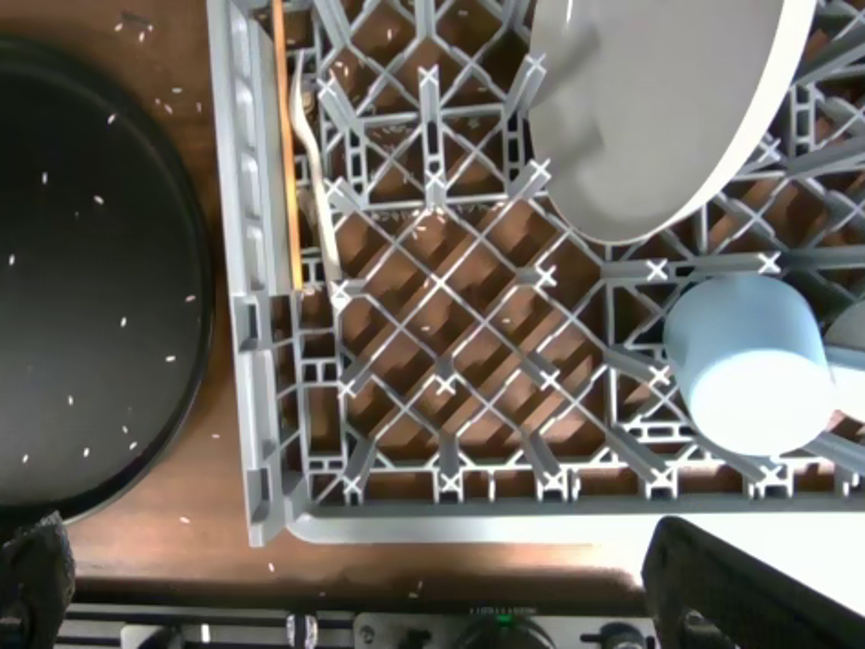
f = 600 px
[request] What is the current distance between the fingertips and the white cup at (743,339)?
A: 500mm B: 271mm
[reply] B
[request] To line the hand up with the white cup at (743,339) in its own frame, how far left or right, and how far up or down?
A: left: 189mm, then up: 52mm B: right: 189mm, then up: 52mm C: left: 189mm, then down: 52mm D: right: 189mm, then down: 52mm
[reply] D
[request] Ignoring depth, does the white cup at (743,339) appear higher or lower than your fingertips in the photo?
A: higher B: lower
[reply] A
